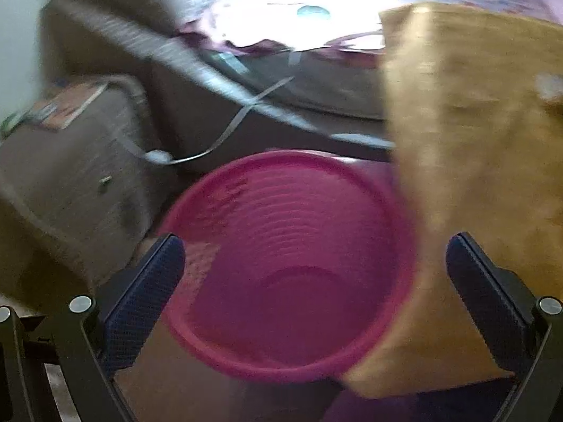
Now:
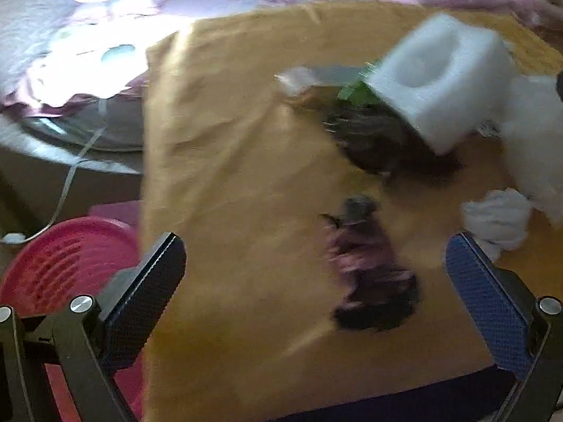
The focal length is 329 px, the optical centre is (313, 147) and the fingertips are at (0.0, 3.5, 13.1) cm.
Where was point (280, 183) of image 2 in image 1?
[545, 167]
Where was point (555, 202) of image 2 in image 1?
out of view
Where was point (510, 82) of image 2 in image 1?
out of view
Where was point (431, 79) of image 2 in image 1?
out of view
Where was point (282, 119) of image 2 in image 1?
[538, 114]
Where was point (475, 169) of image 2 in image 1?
out of view
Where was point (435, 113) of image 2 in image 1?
out of view
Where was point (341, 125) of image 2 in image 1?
out of view
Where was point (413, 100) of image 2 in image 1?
out of view
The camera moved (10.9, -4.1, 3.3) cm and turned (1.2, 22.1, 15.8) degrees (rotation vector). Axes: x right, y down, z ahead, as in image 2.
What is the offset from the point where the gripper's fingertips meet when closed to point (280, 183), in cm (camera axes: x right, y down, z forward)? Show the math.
Same point in image 1: (545, 167)
Lens distortion: too large to triangulate
Depth by eye ≈ 22.2 cm
Right of the camera = (x - centre x) × depth / focal length = (280 - 313) × 22.2 / 329 = -2.2 cm
Down from the camera = (y - centre y) × depth / focal length = (183 - 147) × 22.2 / 329 = 2.4 cm
Offset = (right, down, depth) - fingertips = (-2.2, 2.4, 22.2) - (0.0, 3.5, 13.1) = (-2.2, -1.1, 9.1) cm
Between the fingers? no
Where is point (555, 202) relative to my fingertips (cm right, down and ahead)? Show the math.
Same point in image 1: out of view, so can't triangulate
Depth by eye ≈ 17.2 cm
Right of the camera ≈ 16.0 cm
Down from the camera ≈ 3.7 cm
Offset = (right, down, depth) - fingertips = (16.0, 3.7, 17.2) - (0.0, 3.5, 13.1) = (16.0, 0.2, 4.1) cm
Between the fingers? no
